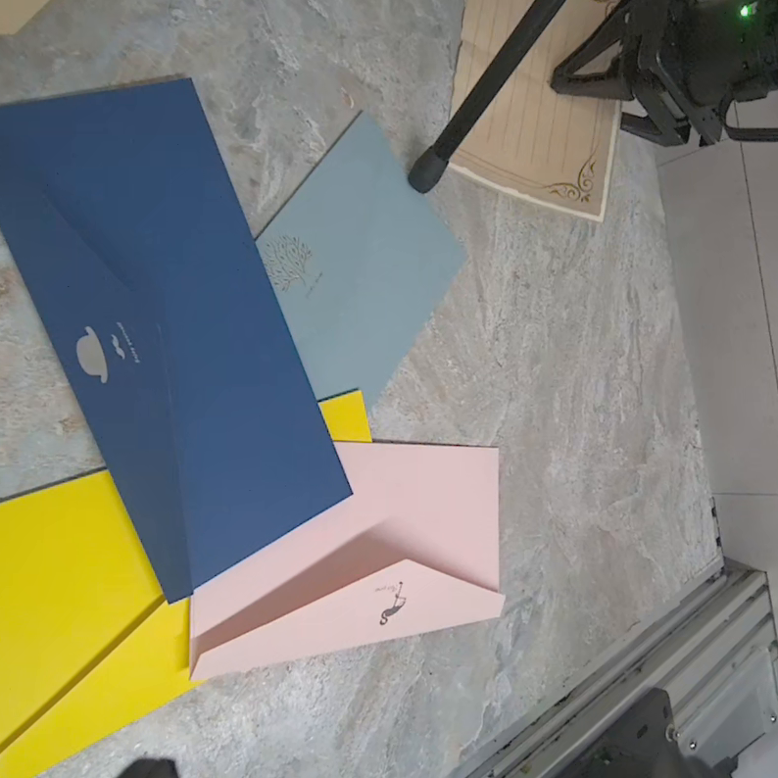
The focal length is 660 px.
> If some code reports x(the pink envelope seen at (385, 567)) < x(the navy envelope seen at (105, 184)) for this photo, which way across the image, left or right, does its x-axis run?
left
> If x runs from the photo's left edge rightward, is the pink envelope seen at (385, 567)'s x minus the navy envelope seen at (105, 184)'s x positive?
yes
